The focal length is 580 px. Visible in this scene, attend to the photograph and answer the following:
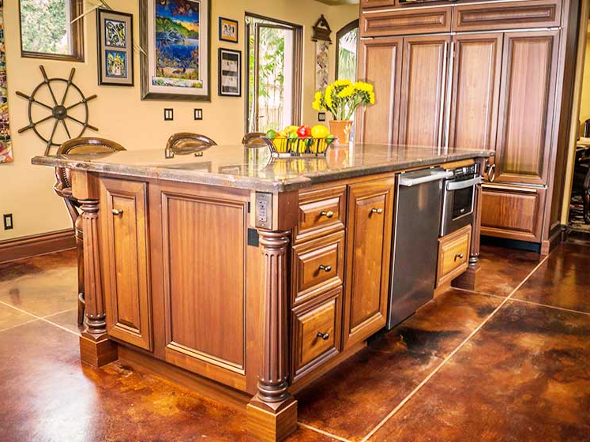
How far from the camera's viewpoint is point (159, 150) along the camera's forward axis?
9.51 feet

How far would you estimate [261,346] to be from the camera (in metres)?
1.98

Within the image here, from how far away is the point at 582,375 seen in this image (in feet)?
8.16

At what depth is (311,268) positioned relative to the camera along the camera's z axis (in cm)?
210

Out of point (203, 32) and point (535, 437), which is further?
point (203, 32)

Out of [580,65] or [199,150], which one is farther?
[580,65]

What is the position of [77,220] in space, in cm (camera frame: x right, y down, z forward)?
(-101, 0, 270)

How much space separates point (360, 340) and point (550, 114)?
9.62 ft

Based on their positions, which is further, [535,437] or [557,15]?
[557,15]

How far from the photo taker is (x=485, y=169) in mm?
3622

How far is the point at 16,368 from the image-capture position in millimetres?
2476

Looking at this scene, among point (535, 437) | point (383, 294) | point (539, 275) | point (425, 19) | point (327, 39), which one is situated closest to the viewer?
point (535, 437)

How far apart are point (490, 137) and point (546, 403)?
9.60 feet

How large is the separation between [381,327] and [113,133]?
10.2 feet

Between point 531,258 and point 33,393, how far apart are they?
3.70m

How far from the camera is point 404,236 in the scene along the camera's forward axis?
8.99 ft

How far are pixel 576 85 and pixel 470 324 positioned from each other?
9.71 feet

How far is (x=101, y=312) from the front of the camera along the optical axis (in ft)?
8.22

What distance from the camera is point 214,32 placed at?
5.59 m

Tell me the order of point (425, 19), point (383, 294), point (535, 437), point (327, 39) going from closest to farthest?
point (535, 437) < point (383, 294) < point (425, 19) < point (327, 39)

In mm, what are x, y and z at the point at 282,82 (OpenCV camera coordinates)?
(-154, -1690, 7056)

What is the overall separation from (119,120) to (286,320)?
3.43 m

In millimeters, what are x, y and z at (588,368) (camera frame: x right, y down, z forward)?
(1304, 654, 2560)
